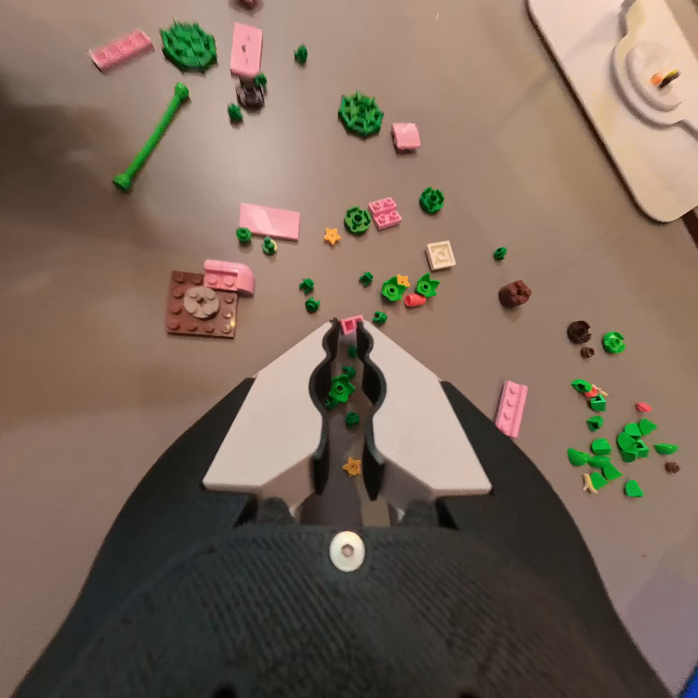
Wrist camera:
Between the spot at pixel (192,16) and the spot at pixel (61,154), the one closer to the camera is the spot at pixel (61,154).
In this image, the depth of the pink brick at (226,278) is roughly 151 millimeters.
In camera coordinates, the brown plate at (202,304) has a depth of 151 millimeters.
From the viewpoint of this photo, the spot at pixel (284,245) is 168 millimeters away.
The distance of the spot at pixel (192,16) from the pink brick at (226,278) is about 163 millimeters.
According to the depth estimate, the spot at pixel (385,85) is 198 millimeters from the camera.
